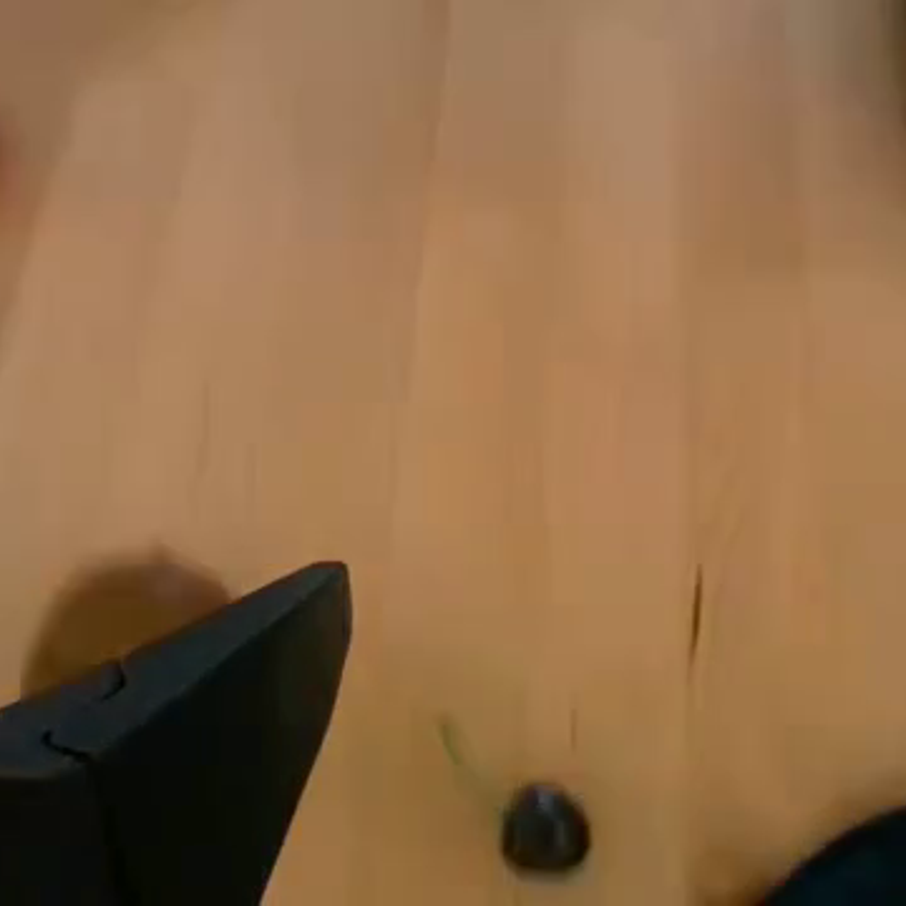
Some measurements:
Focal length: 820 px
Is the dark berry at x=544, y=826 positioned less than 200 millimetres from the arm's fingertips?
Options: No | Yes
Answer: Yes
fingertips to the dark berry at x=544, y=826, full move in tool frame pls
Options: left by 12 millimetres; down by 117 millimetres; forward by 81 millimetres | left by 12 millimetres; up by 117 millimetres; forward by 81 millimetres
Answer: left by 12 millimetres; down by 117 millimetres; forward by 81 millimetres
